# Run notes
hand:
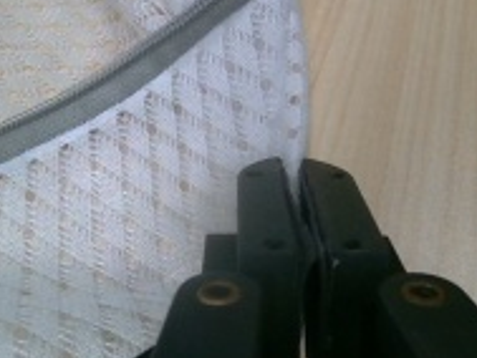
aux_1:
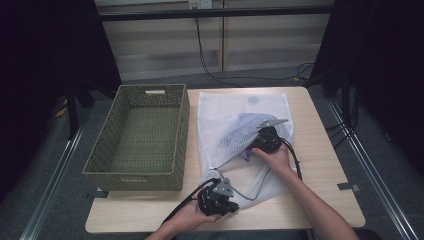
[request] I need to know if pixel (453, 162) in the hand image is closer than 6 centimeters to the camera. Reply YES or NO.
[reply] NO.
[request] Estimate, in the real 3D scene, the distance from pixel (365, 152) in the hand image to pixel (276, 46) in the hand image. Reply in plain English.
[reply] Measured in 3D, the distance from pixel (365, 152) in the hand image to pixel (276, 46) in the hand image is 3.3 centimeters.
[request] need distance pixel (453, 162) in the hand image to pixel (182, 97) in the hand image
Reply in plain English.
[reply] The estimated distance from pixel (182, 97) in the hand image to pixel (453, 162) in the hand image is 6.8 centimeters.
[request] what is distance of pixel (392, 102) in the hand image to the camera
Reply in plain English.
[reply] The depth of pixel (392, 102) in the hand image is 13.8 centimeters.
